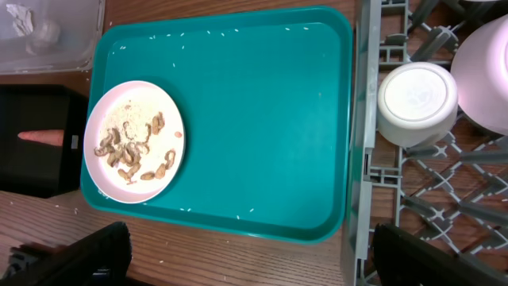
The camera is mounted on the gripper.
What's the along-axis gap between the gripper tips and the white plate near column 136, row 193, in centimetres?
25.0 centimetres or so.
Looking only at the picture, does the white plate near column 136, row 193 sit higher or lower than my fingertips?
In the picture, the white plate near column 136, row 193 appears higher than the fingertips.
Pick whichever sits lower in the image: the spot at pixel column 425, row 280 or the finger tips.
The spot at pixel column 425, row 280 is lower in the image.
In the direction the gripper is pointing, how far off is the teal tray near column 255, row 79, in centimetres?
Still 29.2 centimetres.
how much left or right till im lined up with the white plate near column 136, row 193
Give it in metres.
Looks like 0.176 metres left.
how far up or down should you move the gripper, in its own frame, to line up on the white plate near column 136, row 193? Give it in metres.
Go 0.162 metres down.
